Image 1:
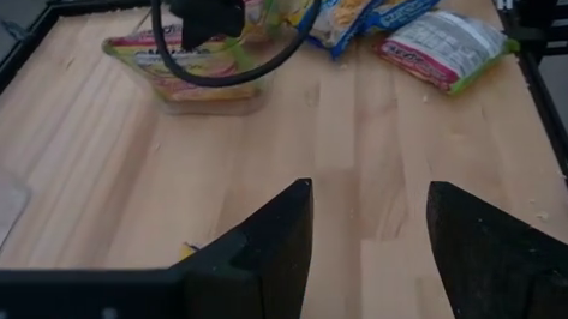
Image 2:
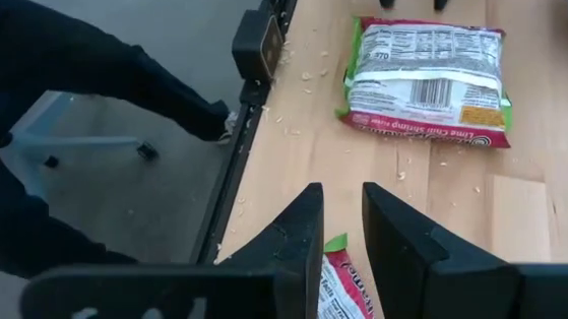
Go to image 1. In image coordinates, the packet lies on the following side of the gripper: right.
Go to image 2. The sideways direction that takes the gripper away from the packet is left.
